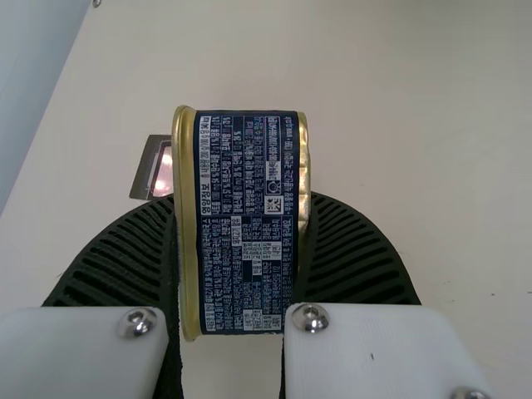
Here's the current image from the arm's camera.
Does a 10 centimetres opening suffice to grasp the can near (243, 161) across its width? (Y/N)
Y
